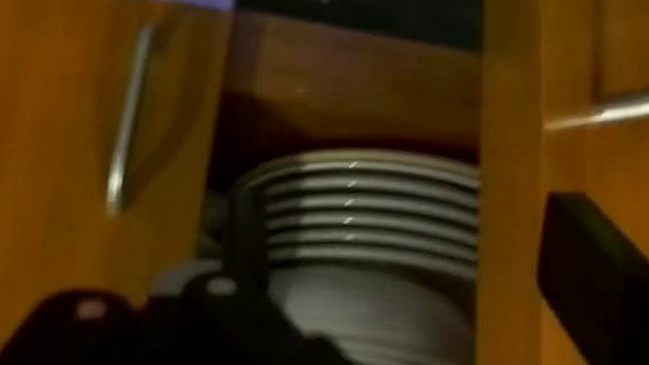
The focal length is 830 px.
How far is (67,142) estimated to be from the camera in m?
0.427

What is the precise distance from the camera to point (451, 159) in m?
0.522

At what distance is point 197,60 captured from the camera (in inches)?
18.28

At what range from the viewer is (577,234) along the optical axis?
15.5 centimetres

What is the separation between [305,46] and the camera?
51.1cm

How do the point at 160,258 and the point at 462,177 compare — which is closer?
the point at 160,258

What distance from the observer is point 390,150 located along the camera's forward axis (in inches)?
20.73

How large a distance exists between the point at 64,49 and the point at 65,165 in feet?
0.232

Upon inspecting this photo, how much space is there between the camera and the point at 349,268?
0.505 m

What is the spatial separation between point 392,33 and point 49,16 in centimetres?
48.8

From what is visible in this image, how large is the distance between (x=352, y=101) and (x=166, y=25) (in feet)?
0.395

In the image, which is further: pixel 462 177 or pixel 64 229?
pixel 462 177

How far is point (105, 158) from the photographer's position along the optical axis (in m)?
0.427

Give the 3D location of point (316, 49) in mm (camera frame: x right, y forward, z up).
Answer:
(-5, 512, 82)

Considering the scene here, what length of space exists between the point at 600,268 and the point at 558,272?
0.065 feet

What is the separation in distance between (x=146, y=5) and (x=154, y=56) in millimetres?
35

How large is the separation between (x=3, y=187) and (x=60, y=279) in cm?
5.7

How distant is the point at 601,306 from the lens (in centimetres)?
14.6

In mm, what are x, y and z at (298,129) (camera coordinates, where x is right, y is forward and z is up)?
(-17, 521, 34)

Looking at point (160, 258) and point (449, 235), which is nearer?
point (160, 258)

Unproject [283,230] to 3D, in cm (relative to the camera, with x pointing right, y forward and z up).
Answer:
(-2.6, 52.7, -3.0)
